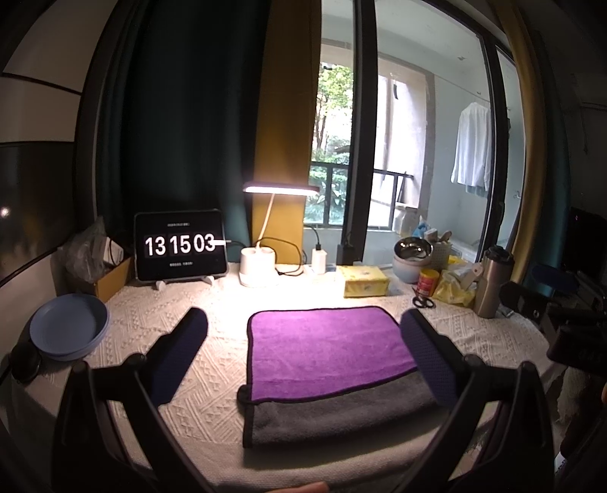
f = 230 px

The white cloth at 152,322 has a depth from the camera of 36.6 centimetres.
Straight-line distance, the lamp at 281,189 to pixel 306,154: 15.8 centimetres.
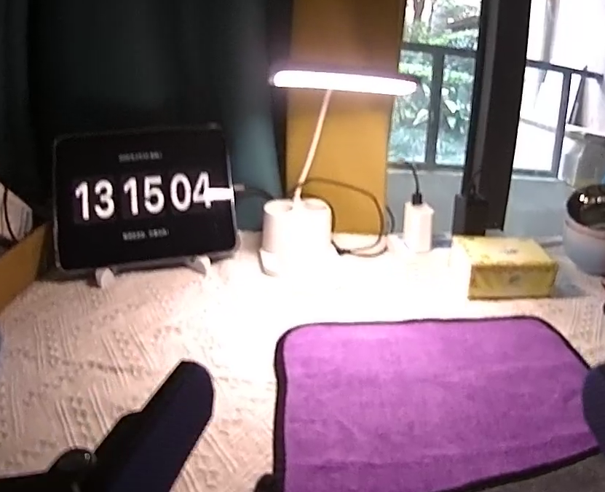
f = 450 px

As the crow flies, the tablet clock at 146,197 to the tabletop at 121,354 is 23.3 centimetres.
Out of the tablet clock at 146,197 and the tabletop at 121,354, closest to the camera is the tabletop.
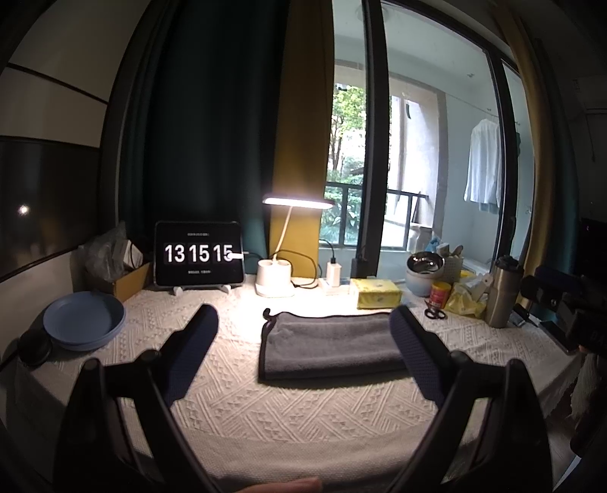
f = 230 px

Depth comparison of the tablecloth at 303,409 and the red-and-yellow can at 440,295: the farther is the red-and-yellow can.
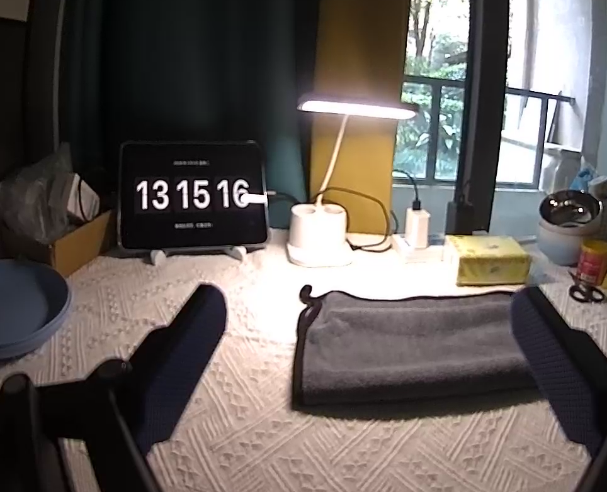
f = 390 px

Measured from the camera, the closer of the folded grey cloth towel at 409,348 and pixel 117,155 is the folded grey cloth towel at 409,348.
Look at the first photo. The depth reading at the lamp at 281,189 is 45.2 centimetres.
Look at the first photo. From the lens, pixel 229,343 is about 36.2 centimetres away.
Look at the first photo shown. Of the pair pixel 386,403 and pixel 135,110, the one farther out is pixel 135,110.
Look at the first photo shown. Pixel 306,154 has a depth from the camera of 54.7 centimetres.
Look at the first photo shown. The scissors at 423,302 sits 52.2 centimetres from the camera.
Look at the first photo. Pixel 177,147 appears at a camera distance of 51.3 centimetres.
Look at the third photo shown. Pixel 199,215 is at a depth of 62.2 centimetres.
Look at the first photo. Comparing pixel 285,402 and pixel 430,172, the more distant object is pixel 430,172.
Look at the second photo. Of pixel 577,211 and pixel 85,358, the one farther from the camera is pixel 577,211.
